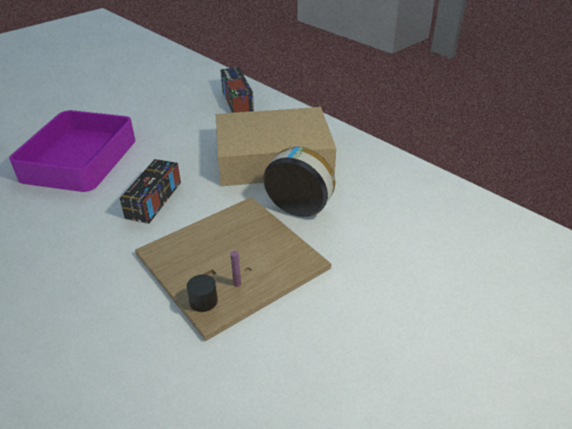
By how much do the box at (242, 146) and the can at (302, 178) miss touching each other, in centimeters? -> 2.9
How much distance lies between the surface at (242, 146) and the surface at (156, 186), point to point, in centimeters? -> 12.6
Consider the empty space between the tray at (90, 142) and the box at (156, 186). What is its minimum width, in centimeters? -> 7.1
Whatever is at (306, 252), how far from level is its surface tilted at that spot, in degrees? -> 0
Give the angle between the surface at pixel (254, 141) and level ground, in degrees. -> 0
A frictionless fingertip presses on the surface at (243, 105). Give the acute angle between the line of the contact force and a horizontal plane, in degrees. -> 0
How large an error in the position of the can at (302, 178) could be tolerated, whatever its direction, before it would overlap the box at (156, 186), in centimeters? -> 12.6
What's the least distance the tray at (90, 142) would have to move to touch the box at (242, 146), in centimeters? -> 12.7
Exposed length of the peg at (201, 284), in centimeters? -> 2.5
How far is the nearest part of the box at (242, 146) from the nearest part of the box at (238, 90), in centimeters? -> 7.1
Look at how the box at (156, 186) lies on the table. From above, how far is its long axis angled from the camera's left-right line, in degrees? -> 74
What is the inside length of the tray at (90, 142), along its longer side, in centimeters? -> 13.8
